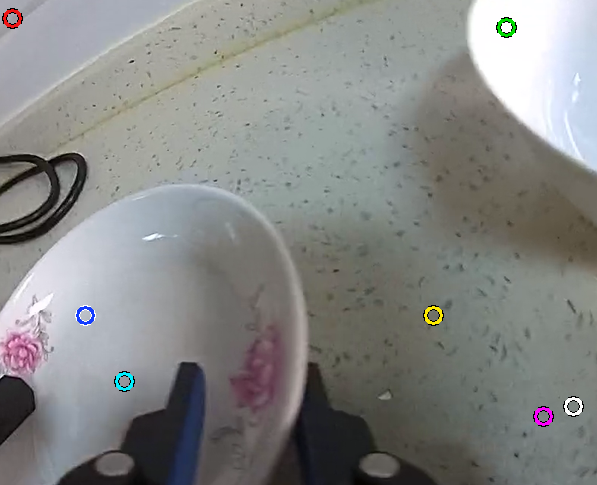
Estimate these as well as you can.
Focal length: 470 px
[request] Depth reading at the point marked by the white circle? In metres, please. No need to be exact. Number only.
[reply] 0.10
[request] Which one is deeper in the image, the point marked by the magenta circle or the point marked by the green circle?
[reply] point marked by the green circle
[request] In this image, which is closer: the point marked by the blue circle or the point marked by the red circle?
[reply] point marked by the blue circle
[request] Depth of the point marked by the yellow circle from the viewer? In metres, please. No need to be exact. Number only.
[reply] 0.13
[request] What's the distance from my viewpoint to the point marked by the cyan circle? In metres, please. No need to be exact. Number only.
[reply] 0.16
